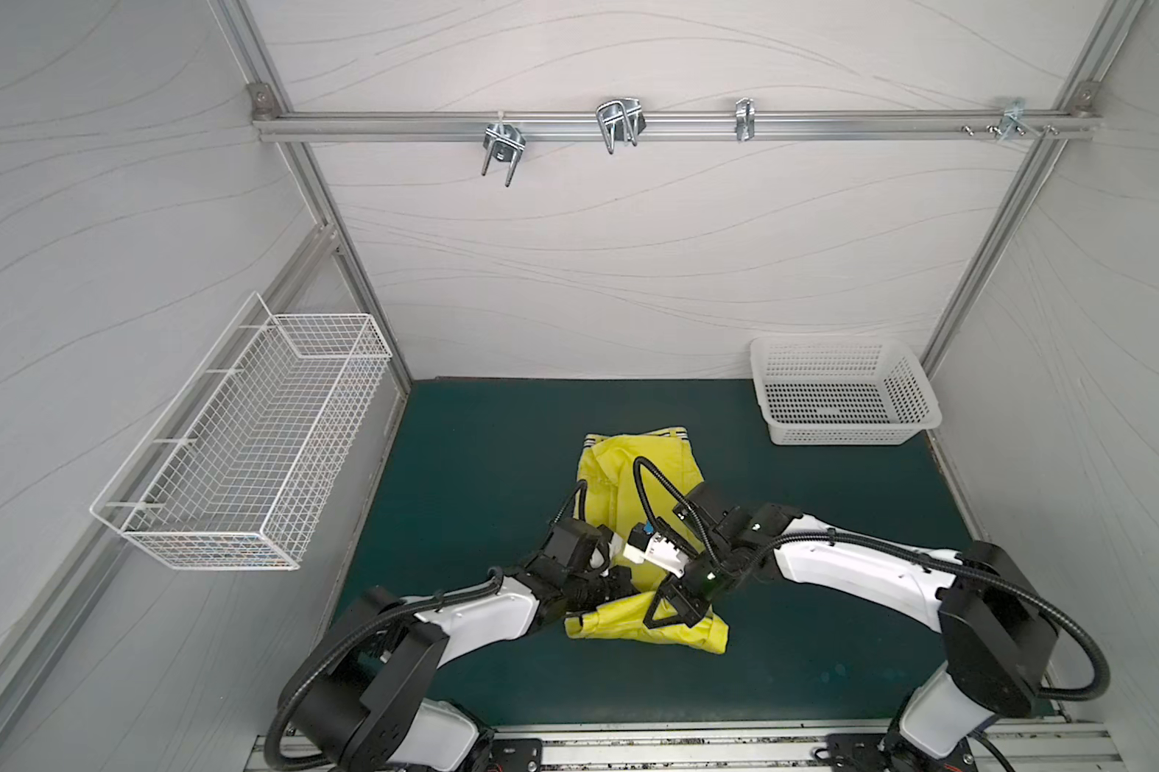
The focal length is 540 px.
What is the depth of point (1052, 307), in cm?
87.6
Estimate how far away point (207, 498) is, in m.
0.659
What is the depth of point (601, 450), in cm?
102.7
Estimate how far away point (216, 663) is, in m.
0.701
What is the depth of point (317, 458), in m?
0.645
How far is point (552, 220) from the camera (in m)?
0.973
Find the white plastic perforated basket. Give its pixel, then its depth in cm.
(875, 391), 121.4 cm
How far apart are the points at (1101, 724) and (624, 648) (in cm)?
71.3
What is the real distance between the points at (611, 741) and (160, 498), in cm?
64.4
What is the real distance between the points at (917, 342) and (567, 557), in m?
0.928
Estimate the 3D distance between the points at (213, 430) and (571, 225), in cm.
62.8
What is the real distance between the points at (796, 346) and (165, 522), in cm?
109.3
